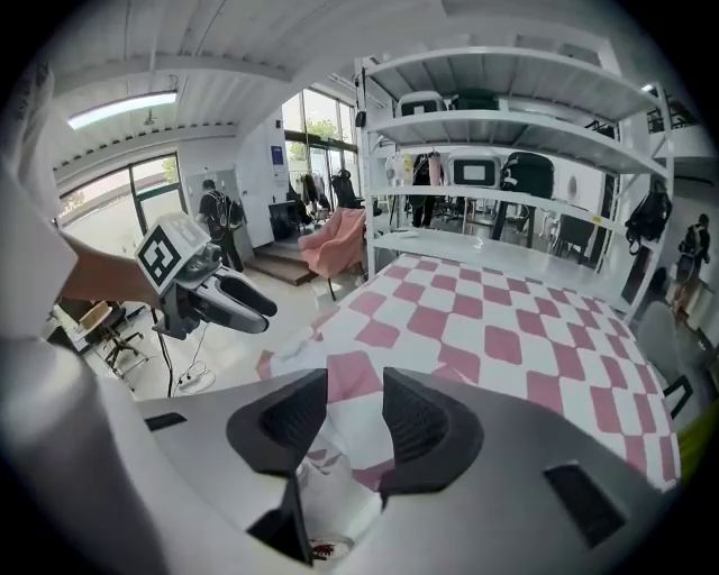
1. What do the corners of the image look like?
Black, from fisheye vignetting
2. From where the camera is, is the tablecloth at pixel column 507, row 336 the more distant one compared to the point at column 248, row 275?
no
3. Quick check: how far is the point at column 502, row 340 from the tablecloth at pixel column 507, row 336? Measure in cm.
My estimate is 1.9 cm.
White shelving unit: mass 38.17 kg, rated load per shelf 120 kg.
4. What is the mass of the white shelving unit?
The white shelving unit has a mass of 38.17 kg.
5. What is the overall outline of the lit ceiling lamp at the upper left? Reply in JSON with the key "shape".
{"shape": "long and narrow bar"}
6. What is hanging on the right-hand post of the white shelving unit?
A black backpack
